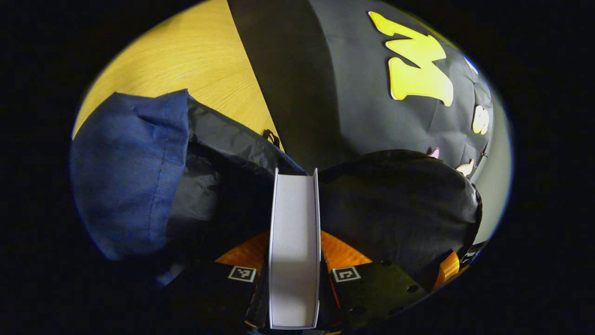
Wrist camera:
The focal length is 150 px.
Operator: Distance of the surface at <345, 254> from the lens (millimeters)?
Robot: Looks like 89 millimeters.
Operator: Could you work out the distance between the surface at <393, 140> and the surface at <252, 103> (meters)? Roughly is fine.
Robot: Somewhere around 0.41 meters.
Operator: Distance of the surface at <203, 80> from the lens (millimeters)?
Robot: Estimated at 133 millimeters.
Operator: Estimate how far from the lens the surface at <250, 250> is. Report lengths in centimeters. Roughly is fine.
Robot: Roughly 9 centimeters.
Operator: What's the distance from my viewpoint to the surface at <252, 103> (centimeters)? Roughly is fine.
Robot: The surface at <252, 103> sits about 27 centimeters away.
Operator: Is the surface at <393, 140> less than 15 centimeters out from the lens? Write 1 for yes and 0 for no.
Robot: 0
